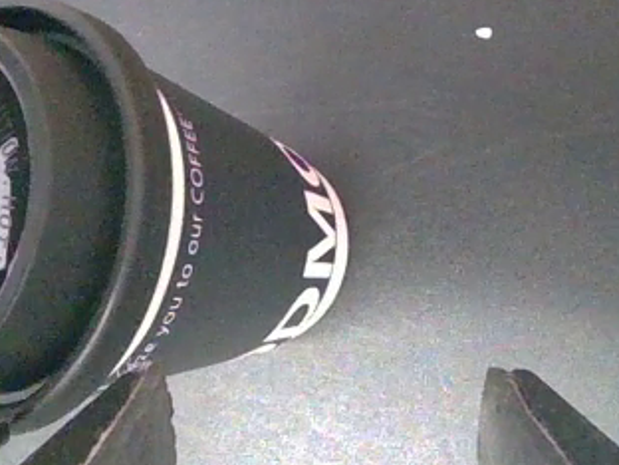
the surface at (479, 66) ↔ the surface at (326, 426) distance = 11.4 cm
the surface at (479, 66) z-depth = 22.2 cm
closest to lens, the surface at (191, 267) or the surface at (526, 436) = the surface at (526, 436)
